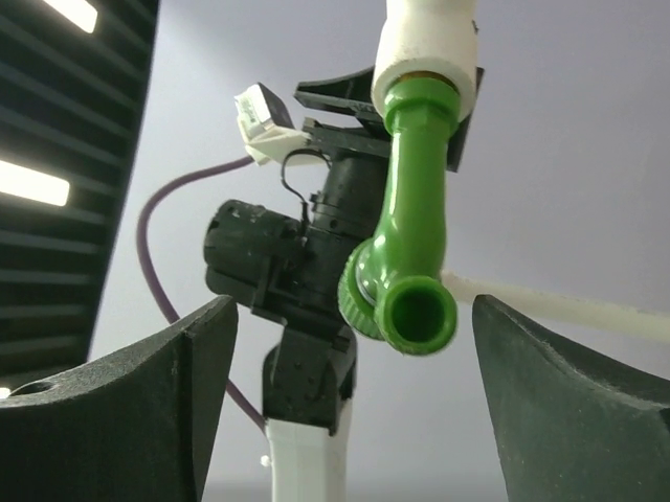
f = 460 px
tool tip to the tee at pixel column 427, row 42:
9.2 centimeters
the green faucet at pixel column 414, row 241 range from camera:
13.7 centimeters
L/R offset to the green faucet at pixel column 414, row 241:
Right: 1.8 centimeters
